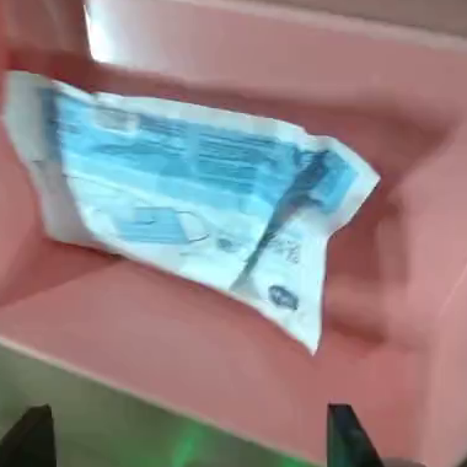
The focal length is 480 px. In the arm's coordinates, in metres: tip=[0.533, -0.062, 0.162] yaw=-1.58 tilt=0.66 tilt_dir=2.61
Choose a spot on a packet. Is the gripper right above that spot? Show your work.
Packet: pixel (182, 197)
Where the gripper would land: (299, 190)
Error right in the image: about -0.070 m
Error up in the image: about -0.019 m
Image right, in the arm's axes = (cos(yaw), sin(yaw)) = (cos(-1.58), sin(-1.58)) = (-0.009, -1.000)
Image up, in the arm's axes = (-sin(yaw), cos(yaw)) = (1.000, -0.009)
Move = error right * image right + error up * image up = -0.070 * (-0.009, -1.000) + (-0.019) * (1.000, -0.009) = (-0.018, 0.070) m
Goal = tip + move = (0.533, -0.062) + (-0.018, 0.070) = (0.515, 0.008) m
Distance to move = sqrt((-0.018)^2 + 0.070^2) = 0.072 m
Lined up (within 0.02 m)? 0.072 >= 0.02, so no
